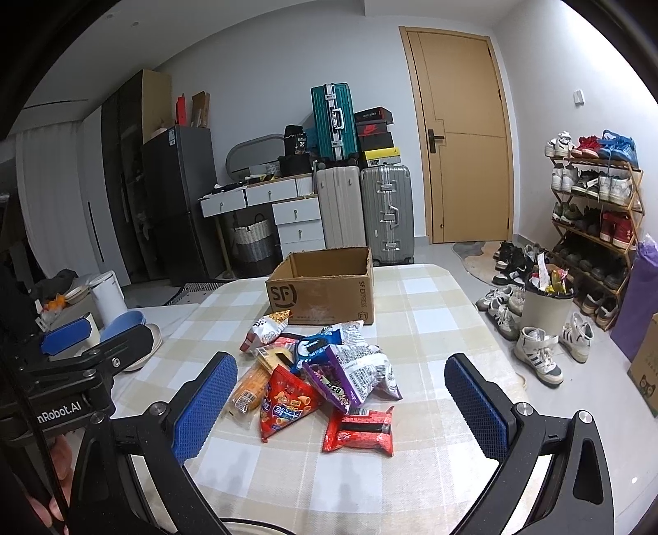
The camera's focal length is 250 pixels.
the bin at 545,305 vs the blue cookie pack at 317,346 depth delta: 15.9 inches
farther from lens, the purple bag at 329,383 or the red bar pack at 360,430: the purple bag
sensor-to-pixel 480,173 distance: 80.5 inches
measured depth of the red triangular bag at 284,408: 11.1 inches
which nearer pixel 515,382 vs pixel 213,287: pixel 515,382
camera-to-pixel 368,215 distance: 71.7 inches
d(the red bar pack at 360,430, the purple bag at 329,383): 2.8 inches
